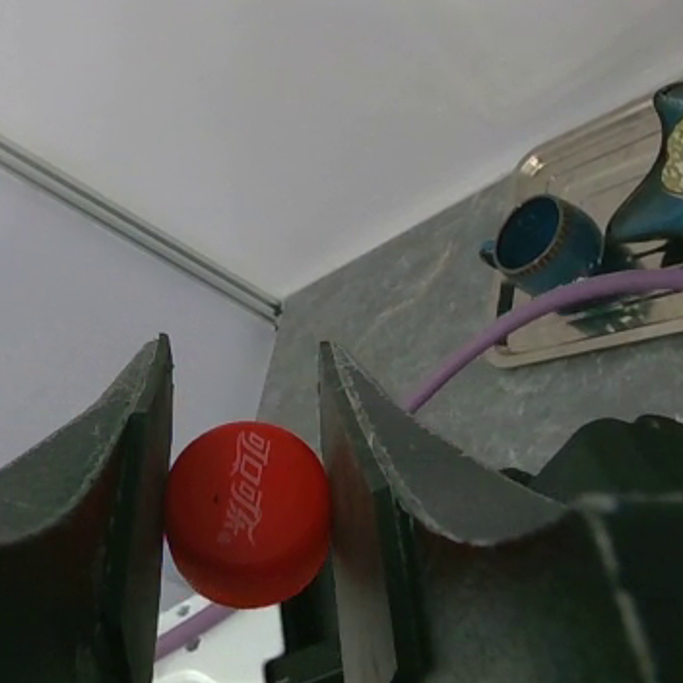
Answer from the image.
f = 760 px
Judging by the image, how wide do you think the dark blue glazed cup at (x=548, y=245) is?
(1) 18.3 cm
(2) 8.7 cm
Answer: (2)
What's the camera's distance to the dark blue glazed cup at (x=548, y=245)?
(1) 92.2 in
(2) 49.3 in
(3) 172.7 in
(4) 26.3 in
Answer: (4)
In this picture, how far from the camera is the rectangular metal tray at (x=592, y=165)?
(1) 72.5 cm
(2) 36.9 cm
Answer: (1)
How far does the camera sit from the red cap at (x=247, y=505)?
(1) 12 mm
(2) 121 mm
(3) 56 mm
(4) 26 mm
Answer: (2)
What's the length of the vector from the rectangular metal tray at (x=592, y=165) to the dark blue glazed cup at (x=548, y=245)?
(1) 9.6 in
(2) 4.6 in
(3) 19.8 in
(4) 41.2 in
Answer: (2)
